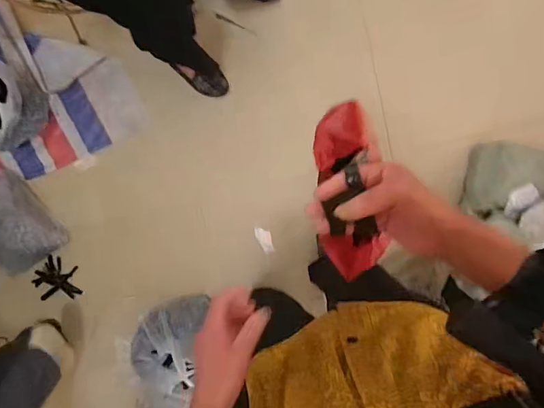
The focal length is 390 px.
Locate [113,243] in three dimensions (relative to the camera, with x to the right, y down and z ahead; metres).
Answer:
(-0.545, 0.134, 1.301)

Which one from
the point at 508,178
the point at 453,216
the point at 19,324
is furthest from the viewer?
the point at 19,324

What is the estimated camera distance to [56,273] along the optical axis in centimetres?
125.5

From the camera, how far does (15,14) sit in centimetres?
116.2

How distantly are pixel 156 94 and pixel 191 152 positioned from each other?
0.211 metres

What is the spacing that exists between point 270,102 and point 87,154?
0.620 metres

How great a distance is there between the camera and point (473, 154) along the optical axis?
3.690 feet

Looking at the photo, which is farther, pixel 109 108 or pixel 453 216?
pixel 109 108

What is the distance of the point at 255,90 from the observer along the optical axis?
4.186ft

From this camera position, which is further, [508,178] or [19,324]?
[19,324]

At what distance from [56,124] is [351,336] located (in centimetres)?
115.0

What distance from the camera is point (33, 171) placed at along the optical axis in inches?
48.64

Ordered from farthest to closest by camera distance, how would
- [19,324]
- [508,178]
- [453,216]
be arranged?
[19,324], [508,178], [453,216]

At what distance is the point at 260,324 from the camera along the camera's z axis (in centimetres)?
39.7

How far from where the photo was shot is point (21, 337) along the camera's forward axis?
44.12 inches

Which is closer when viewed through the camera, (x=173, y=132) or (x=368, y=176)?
(x=368, y=176)

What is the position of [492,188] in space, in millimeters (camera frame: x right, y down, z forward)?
(628, -46, 1131)

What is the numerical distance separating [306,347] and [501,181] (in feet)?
3.032

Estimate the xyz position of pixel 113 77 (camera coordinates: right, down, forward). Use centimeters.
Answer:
(-49.1, -39.3, 117.8)

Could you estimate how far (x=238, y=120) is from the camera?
128.3 cm

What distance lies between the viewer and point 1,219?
114.0 cm

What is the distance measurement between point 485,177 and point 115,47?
114.6cm

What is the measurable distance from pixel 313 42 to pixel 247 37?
219mm
